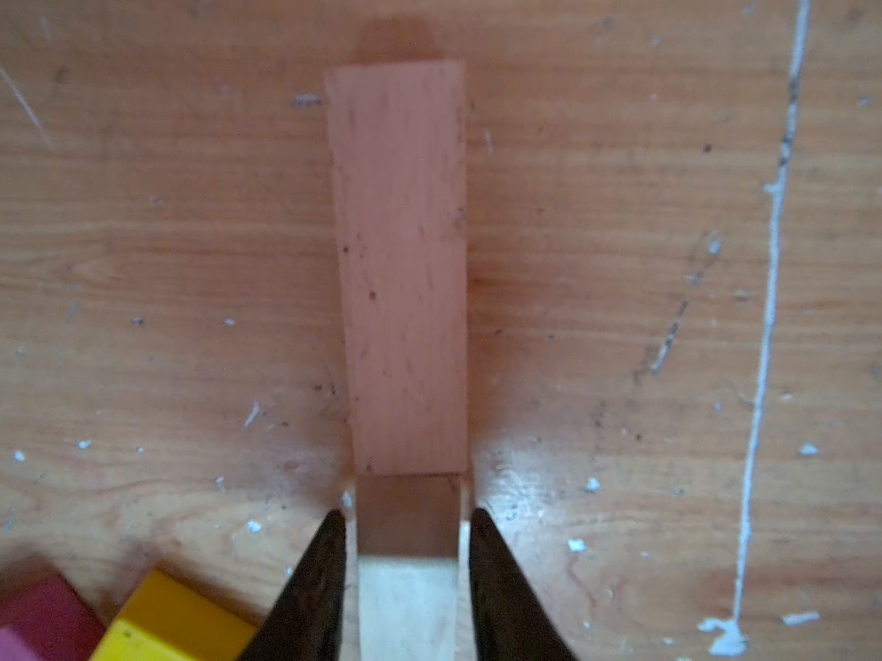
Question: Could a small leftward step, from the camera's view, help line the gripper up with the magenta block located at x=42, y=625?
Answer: yes

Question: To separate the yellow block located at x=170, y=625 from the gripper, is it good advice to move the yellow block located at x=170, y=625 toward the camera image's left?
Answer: yes

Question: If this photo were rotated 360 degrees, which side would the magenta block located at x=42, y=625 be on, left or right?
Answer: left

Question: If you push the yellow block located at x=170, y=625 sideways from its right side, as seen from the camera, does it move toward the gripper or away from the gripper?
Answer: away from the gripper

